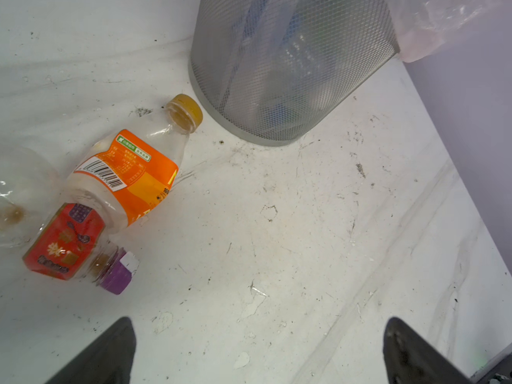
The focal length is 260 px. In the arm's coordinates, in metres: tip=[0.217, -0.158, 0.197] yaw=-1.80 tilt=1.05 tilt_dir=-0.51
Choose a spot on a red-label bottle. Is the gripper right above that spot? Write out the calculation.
Red-label bottle: at (66, 245)
Where the gripper would land: (171, 341)
Gap right in the image: about -0.092 m
Gap up in the image: about 0.056 m
Image right, in the arm's axes = (cos(yaw), sin(yaw)) = (cos(-1.80), sin(-1.80)) = (-0.227, -0.974)
Image up, in the arm's axes = (-sin(yaw), cos(yaw)) = (0.974, -0.227)
Move = gap right * image right + gap up * image up = -0.092 * (-0.227, -0.974) + 0.056 * (0.974, -0.227) = (0.075, 0.077) m
New position = tip + move = (0.217, -0.158) + (0.075, 0.077) = (0.292, -0.081) m
Length of the move = sqrt(0.075^2 + 0.077^2) = 0.107 m
Lined up (within 0.02 m)? 0.107 >= 0.02, so no
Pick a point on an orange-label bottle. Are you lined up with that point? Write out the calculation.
Orange-label bottle: at (135, 173)
Where the gripper would land: (171, 341)
Gap right in the image: about -0.061 m
Gap up in the image: about 0.134 m
Image right, in the arm's axes = (cos(yaw), sin(yaw)) = (cos(-1.80), sin(-1.80)) = (-0.227, -0.974)
Image up, in the arm's axes = (-sin(yaw), cos(yaw)) = (0.974, -0.227)
Move = gap right * image right + gap up * image up = -0.061 * (-0.227, -0.974) + 0.134 * (0.974, -0.227) = (0.144, 0.029) m
New position = tip + move = (0.217, -0.158) + (0.144, 0.029) = (0.361, -0.129) m
Length of the move = sqrt(0.144^2 + 0.029^2) = 0.147 m
Lined up (within 0.02 m)? 0.147 >= 0.02, so no
